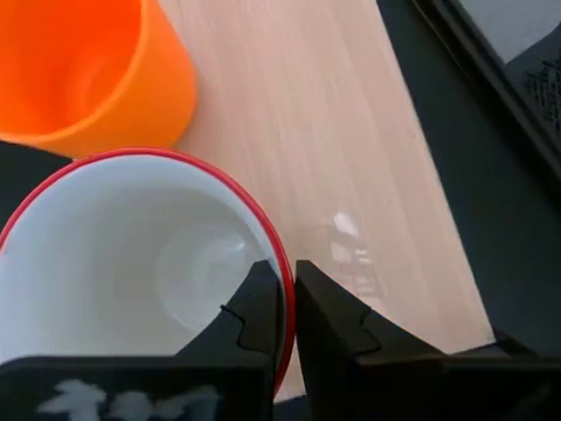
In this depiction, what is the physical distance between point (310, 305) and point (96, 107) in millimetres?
191

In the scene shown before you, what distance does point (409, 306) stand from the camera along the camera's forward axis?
21.8 centimetres

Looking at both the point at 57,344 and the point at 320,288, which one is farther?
the point at 57,344

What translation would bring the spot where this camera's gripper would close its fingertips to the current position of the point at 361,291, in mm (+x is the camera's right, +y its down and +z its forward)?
(45, 27, 109)

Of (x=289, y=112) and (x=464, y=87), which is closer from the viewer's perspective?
(x=289, y=112)

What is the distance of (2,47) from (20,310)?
121 millimetres

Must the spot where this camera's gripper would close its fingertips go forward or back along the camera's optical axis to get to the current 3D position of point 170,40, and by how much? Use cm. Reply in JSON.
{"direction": "forward", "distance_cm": 4.8}

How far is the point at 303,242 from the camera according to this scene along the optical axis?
219 millimetres

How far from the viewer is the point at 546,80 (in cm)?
65.8

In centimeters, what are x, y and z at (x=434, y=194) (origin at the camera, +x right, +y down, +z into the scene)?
(8.3, -0.9, 21.5)

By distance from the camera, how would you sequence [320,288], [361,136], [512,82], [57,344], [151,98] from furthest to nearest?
1. [512,82]
2. [361,136]
3. [151,98]
4. [57,344]
5. [320,288]

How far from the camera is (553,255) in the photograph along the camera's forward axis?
1.197ft

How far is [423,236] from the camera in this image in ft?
0.711

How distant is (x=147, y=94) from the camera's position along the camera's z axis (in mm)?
144

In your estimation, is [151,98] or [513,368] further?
[151,98]

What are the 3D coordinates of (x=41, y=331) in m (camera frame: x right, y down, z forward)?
(-0.075, 0.038, 0.111)

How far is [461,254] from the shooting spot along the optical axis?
21.4 centimetres

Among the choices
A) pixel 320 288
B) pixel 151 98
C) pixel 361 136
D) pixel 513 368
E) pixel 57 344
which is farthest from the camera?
pixel 361 136

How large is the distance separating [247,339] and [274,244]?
0.117 ft

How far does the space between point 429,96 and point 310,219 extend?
22.2 cm

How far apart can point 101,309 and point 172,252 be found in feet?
0.109

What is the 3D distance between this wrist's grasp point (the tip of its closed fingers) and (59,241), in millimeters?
74

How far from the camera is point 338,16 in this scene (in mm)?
218

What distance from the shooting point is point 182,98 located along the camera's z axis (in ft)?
0.607

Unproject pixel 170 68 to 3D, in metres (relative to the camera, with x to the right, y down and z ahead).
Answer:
(-0.047, -0.060, 0.157)

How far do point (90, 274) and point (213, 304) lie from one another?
1.88 inches

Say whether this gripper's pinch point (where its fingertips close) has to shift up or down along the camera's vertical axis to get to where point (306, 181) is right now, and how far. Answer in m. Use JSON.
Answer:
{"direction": "up", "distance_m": 0.036}
